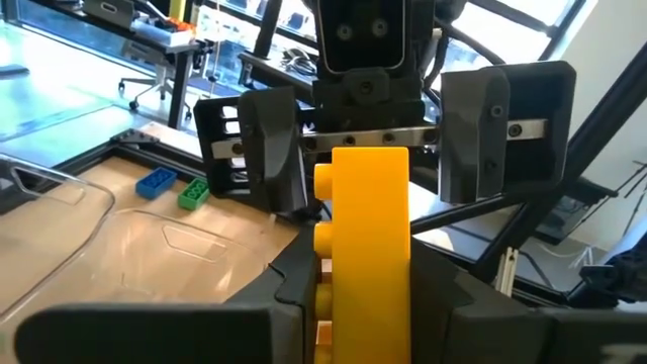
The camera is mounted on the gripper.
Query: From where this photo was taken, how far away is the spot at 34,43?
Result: 10.0 ft
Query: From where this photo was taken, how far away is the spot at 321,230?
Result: 0.3 ft
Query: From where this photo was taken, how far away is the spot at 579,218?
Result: 9.6 ft
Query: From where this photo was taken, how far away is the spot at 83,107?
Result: 7.9 ft
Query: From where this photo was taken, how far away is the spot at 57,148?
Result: 6.3 ft
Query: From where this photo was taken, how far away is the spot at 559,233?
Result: 9.9 ft
